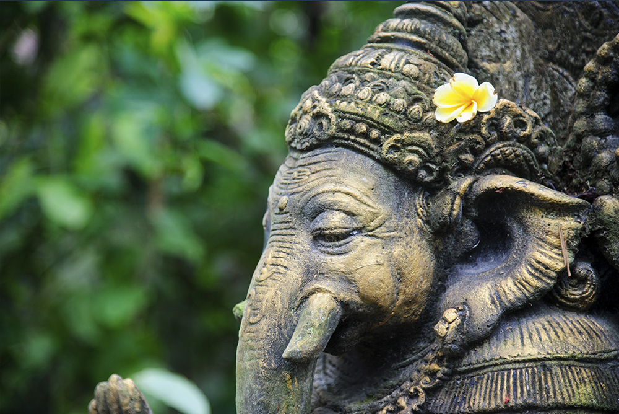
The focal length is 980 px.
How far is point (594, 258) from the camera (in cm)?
104.3
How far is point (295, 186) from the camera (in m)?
1.031
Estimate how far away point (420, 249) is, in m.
1.028
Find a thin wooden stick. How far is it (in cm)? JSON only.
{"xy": [564, 251], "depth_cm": 99.7}
